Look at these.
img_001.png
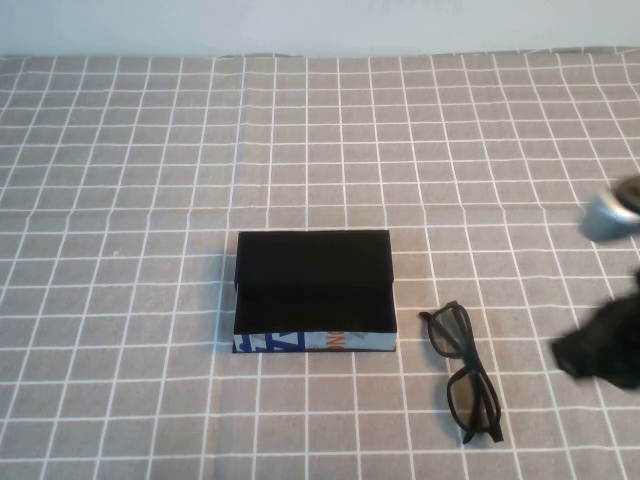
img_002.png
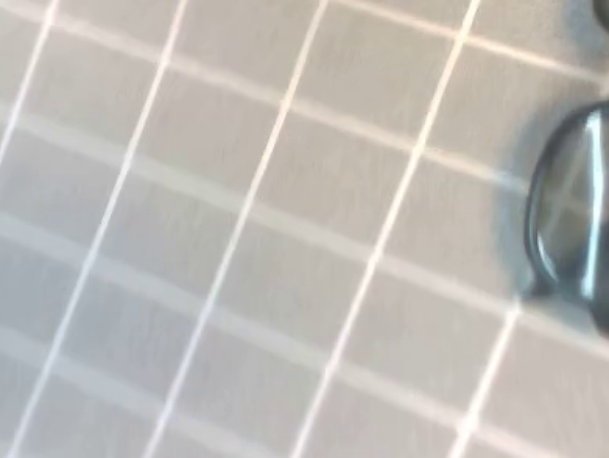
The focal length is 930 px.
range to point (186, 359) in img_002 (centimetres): 32
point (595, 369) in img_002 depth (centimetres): 28
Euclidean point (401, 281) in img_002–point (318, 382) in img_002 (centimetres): 4
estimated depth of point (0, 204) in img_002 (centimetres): 35
